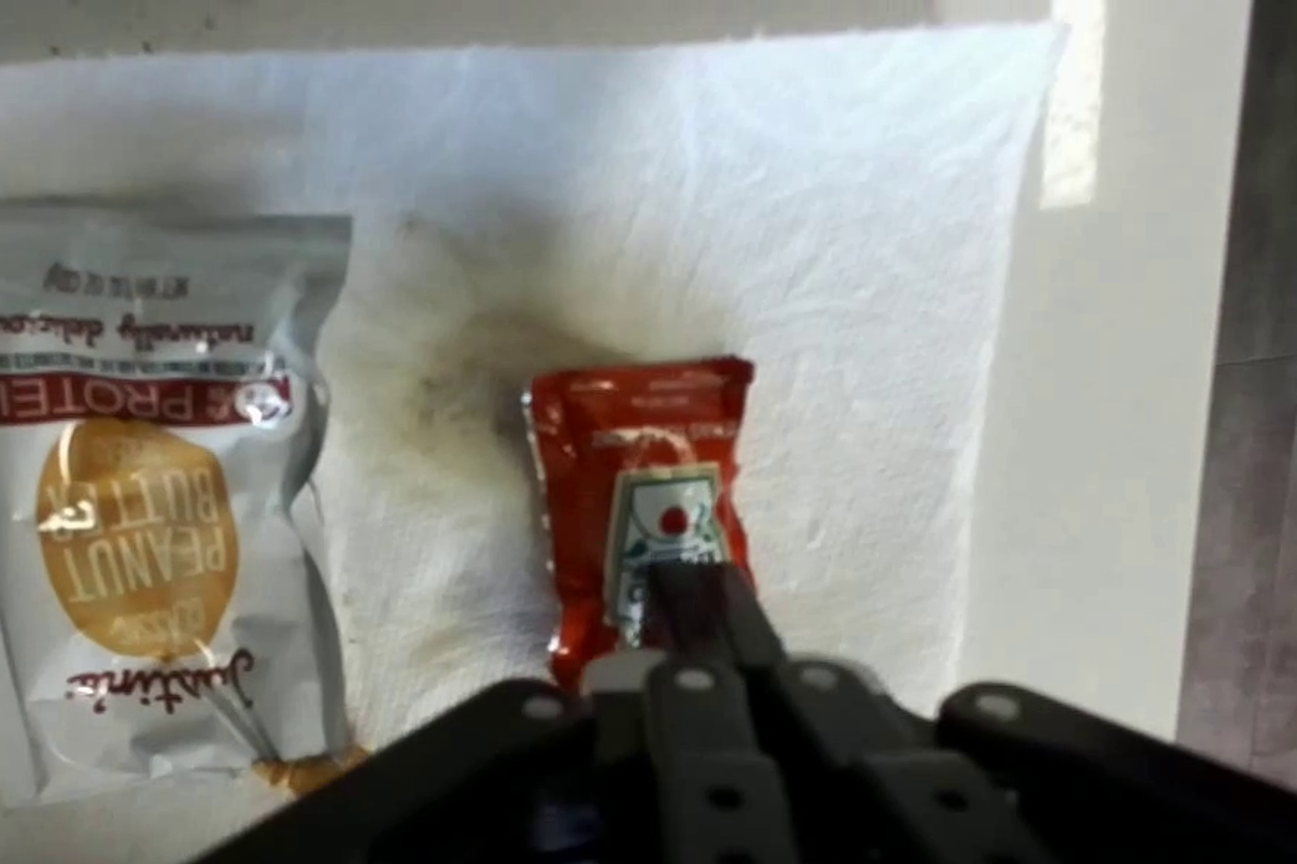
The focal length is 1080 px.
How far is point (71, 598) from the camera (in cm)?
17.7
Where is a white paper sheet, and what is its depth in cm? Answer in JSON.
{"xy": [738, 196], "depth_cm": 16.7}
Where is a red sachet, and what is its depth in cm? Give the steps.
Position in the image: (633, 424)
Edges: (550, 531), (734, 512)
Size in pixels = √((734 − 550)² + (531 − 512)²) = 185 px
Actual size ≈ 3.1 cm
Depth = focal length × actual size / size in pixels = 1080 × 3.1 / 185 = 18.1 cm
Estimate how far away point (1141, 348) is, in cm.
18.2
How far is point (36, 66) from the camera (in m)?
0.157
